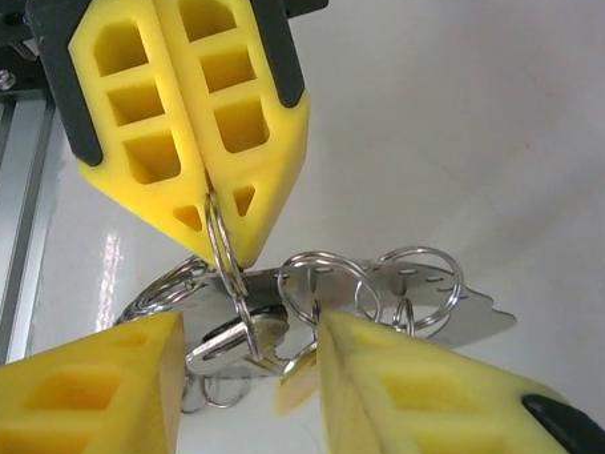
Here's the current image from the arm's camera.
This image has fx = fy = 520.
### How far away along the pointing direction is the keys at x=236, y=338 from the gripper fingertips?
0.019m.

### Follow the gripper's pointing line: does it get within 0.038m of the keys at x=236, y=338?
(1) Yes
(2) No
(1)

